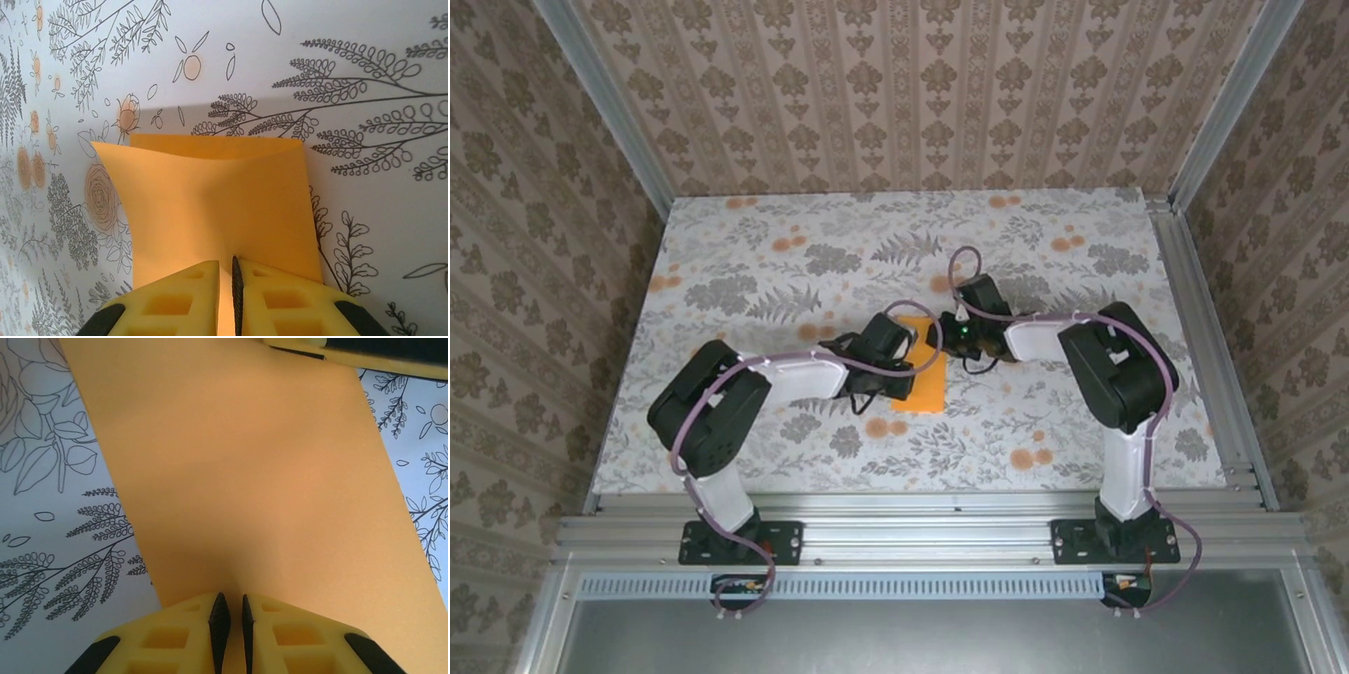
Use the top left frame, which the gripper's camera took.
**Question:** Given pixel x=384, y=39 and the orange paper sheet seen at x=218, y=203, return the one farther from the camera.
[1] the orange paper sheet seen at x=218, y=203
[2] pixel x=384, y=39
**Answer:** [1] the orange paper sheet seen at x=218, y=203

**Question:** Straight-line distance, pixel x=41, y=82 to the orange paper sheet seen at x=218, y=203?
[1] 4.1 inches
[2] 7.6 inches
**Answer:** [2] 7.6 inches

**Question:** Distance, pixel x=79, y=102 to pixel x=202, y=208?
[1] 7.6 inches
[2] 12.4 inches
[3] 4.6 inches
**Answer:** [3] 4.6 inches

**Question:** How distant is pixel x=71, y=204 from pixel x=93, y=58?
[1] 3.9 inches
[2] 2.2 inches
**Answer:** [1] 3.9 inches

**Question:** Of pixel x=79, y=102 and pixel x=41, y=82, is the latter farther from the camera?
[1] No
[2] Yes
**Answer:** [2] Yes

